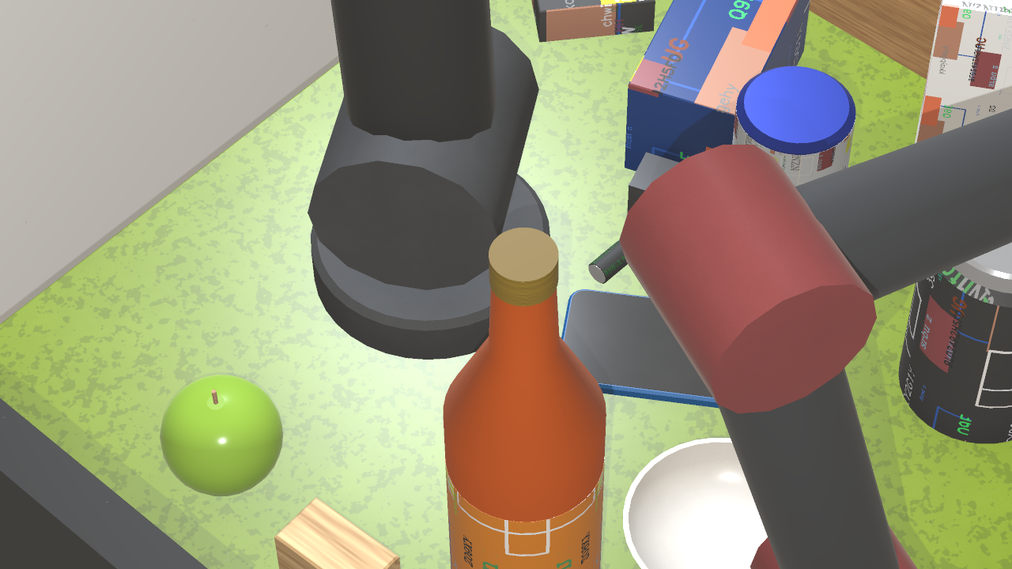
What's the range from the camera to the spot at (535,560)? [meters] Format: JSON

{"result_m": 1.1}

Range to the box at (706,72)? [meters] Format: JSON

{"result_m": 1.4}

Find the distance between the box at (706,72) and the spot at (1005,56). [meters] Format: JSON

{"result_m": 0.2}

